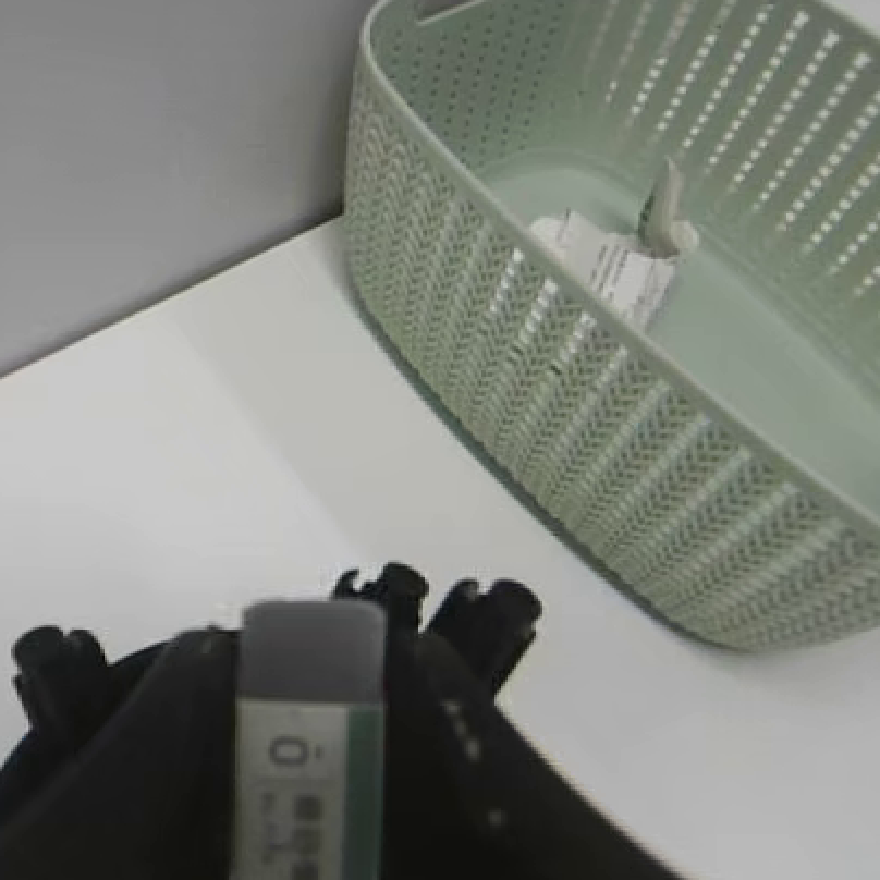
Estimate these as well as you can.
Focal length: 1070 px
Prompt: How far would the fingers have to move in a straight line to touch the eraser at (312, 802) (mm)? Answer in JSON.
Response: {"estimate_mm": 17}

